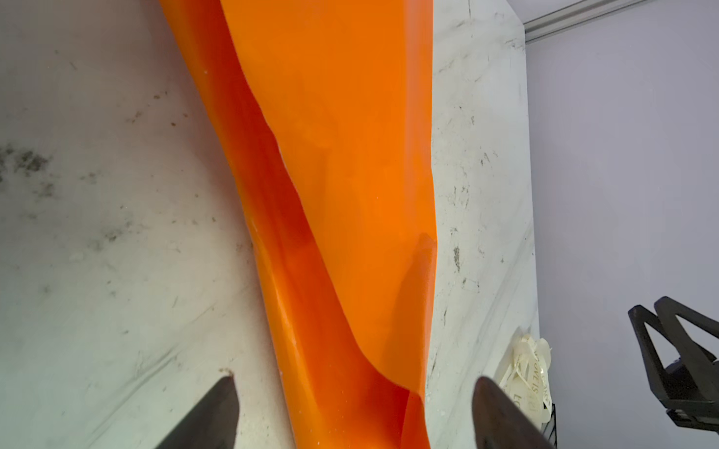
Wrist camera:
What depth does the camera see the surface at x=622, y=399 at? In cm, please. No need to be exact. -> It's about 63 cm away.
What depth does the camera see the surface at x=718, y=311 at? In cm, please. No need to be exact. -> It's about 54 cm away.
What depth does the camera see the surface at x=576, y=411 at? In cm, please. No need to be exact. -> It's about 68 cm away.
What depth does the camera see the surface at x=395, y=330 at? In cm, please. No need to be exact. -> It's about 16 cm away.
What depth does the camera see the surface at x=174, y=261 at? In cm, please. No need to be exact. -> It's about 15 cm away.
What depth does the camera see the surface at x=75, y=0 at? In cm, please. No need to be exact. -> It's about 13 cm away.
